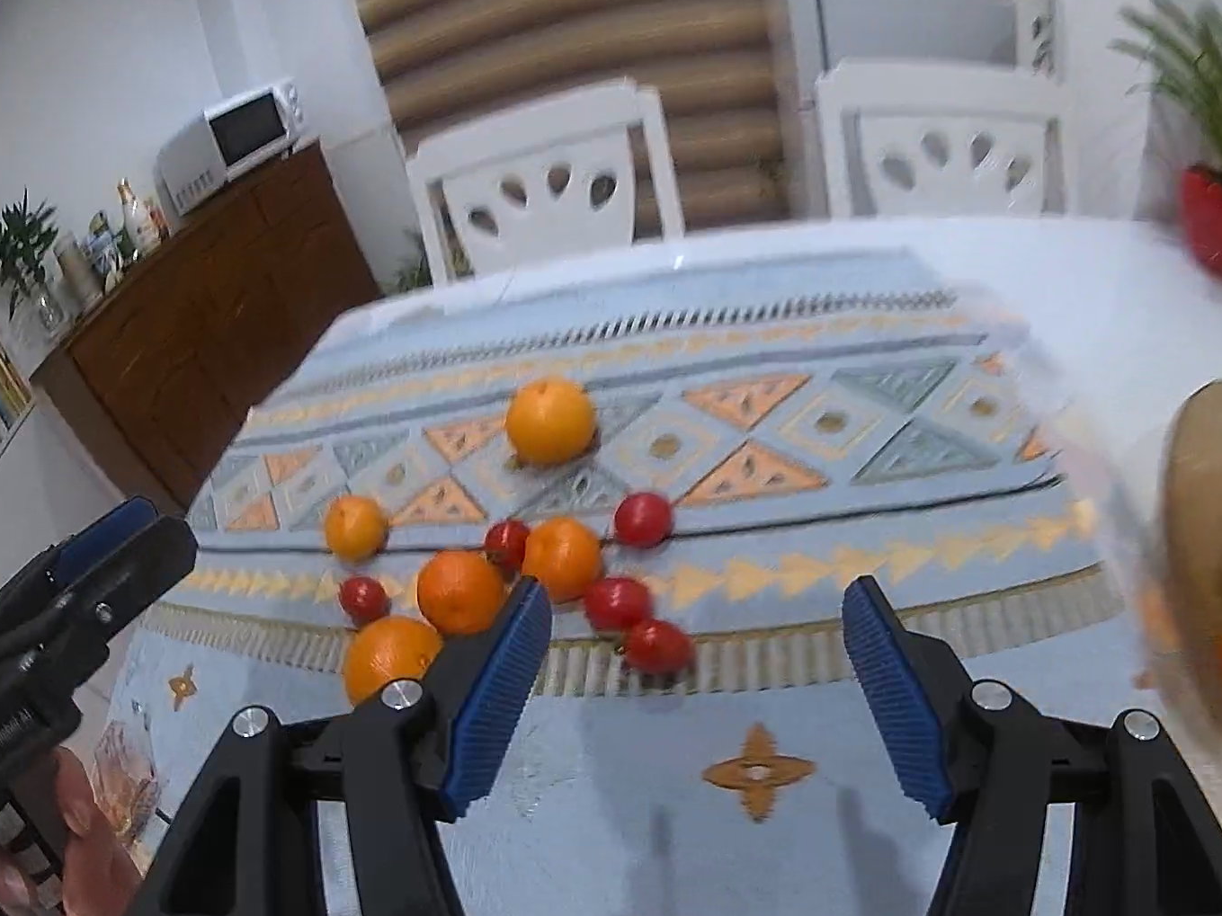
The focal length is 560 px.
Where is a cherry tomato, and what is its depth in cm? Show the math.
Position in the image: (645, 517)
Endpoints: (613, 520), (673, 520)
Apparent size = 673 - 613 = 60 px
True size ≈ 3.1 cm
Distance from the camera = focal length × true size / apparent size = 560 × 3.1 / 60 = 28.9 cm
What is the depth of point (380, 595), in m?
0.278
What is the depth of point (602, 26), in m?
1.325
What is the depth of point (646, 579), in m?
0.280
